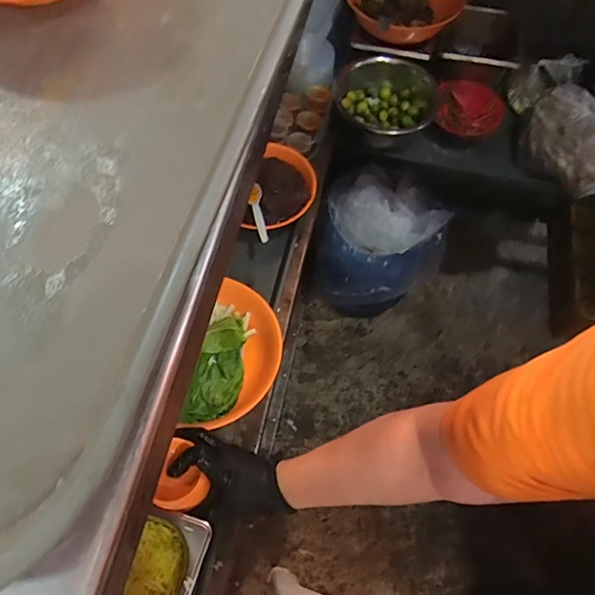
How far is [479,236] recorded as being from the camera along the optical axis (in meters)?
1.331

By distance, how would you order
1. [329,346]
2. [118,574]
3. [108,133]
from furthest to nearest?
[329,346], [108,133], [118,574]

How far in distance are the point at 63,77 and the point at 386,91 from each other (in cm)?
83.2

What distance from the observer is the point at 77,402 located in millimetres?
153

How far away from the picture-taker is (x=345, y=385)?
3.912ft

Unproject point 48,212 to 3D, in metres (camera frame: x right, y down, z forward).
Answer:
(-0.097, -0.033, 0.182)

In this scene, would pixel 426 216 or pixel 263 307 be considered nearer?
pixel 263 307

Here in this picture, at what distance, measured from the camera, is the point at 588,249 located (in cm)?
130.9

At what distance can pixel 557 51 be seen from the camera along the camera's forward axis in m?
1.078

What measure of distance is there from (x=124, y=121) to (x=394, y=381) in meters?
1.078

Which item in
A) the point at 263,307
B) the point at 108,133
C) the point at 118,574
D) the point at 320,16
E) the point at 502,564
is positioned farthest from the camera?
the point at 502,564

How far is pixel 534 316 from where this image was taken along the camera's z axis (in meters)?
1.226

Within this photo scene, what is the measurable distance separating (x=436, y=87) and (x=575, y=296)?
2.319ft

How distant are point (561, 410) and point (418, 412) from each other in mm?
172

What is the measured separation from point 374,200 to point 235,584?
86.9 cm

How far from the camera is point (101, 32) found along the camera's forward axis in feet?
0.772

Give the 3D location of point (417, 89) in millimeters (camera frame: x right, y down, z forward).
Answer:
(239, -413, 929)

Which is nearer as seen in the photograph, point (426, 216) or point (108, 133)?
point (108, 133)

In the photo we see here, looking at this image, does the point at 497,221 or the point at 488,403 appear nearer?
the point at 488,403

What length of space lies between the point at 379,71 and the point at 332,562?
1035mm

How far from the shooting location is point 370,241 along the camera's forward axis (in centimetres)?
103.0

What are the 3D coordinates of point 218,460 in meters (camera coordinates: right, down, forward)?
(-0.088, 0.182, 0.522)

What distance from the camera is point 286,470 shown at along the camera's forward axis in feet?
1.743
